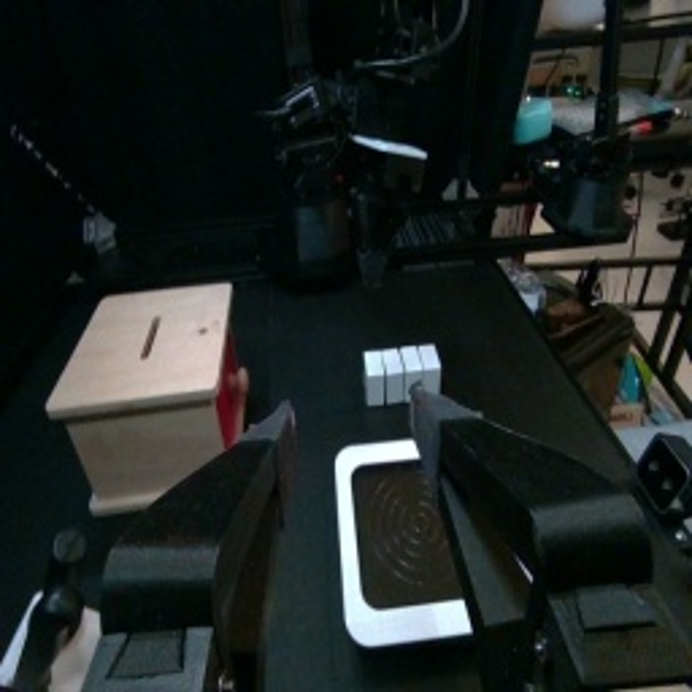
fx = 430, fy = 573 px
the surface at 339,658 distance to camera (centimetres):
34
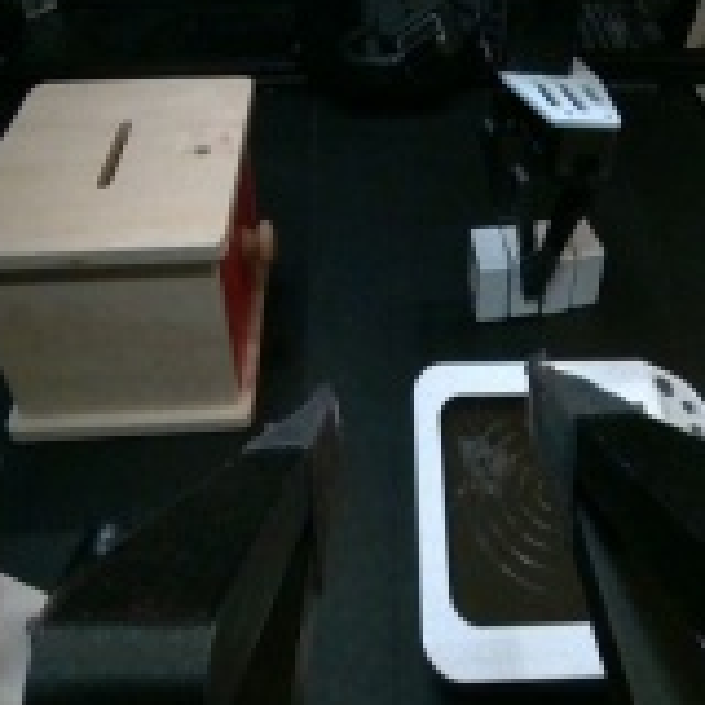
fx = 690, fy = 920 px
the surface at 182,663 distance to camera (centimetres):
7
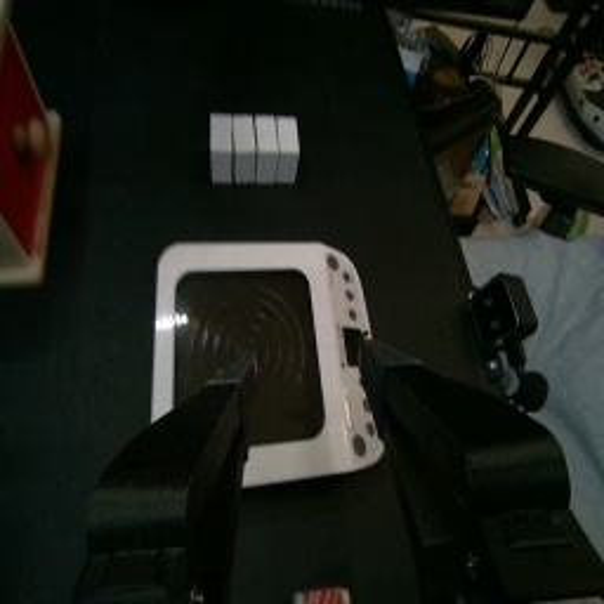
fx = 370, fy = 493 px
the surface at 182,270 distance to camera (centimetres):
32
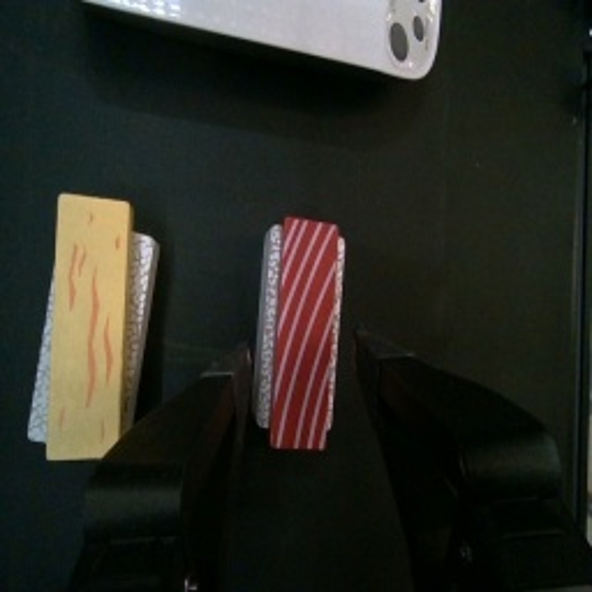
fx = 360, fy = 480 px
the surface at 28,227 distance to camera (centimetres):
17
